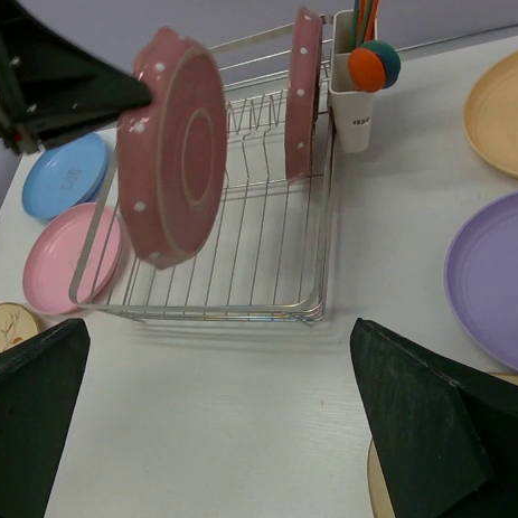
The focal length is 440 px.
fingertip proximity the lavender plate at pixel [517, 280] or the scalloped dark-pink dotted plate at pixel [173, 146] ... scalloped dark-pink dotted plate
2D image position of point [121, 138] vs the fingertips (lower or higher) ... higher
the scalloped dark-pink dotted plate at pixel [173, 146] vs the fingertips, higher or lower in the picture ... higher
